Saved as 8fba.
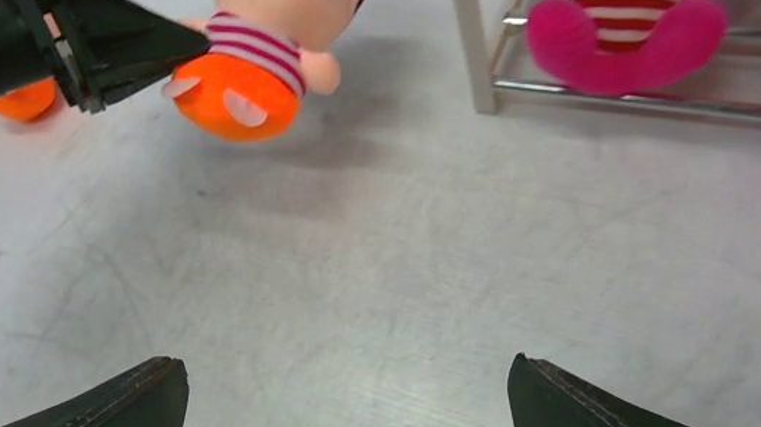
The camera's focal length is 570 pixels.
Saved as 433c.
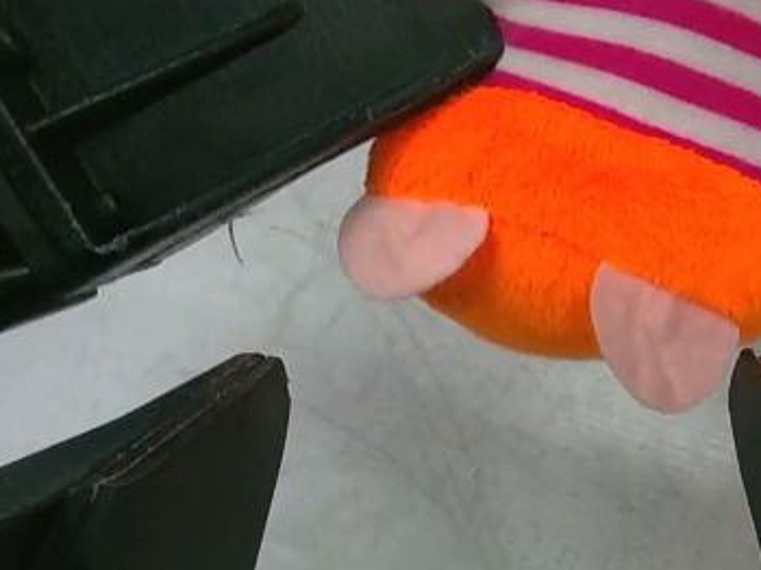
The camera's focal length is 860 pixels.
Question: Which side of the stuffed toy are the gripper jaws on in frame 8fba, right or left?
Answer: Left.

